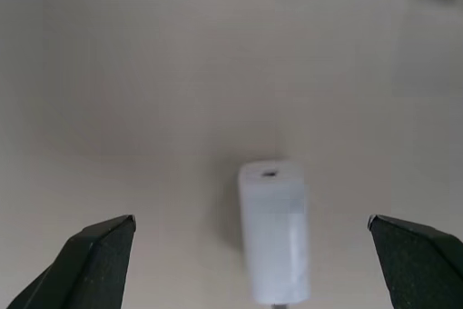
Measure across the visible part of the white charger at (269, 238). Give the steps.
Actual size ≈ 2.4 cm
Edge pixels: (243, 241), (308, 236)
Apparent size = √((308 - 243)² + (241 - 236)²) = 65 px
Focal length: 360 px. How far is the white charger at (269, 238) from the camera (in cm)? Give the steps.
Depth = focal length · actual size / apparent size = 360 · 2.4 / 65 = 13.3 cm
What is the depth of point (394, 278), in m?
0.091
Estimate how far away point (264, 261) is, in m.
0.132
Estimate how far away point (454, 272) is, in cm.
6.7
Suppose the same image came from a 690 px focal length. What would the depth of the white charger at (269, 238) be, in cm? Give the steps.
Depth = focal length · actual size / apparent size = 690 · 2.4 / 65 = 25.5 cm
